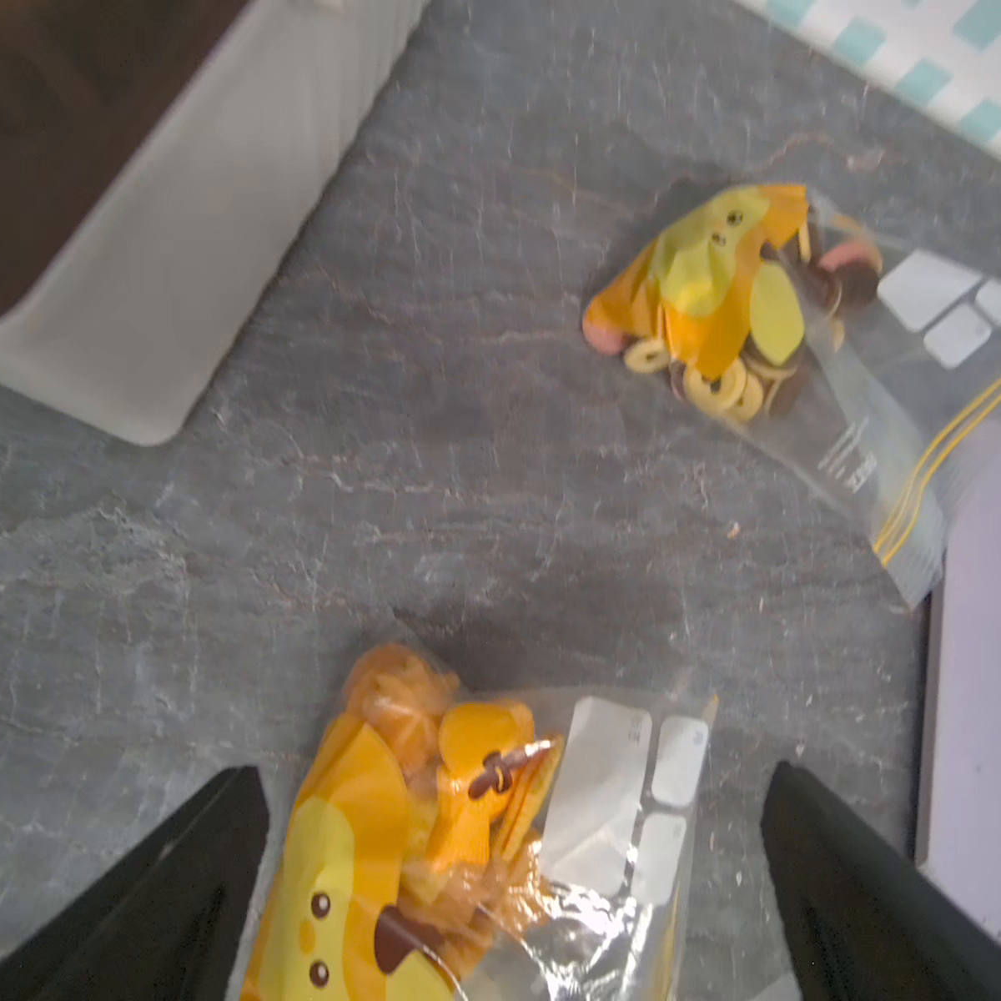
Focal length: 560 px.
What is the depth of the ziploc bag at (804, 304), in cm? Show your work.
Physical size: about 19.0 cm
Edges: (691, 212), (993, 458)
Apparent size = sqrt((993 - 691)^2 + (458 - 212)^2) = 390 px
Depth = focal length * physical size / apparent size = 560 * 19.0 / 390 = 27.3 cm
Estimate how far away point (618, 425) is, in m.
0.30
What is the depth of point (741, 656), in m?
0.29
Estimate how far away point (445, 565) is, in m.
0.27
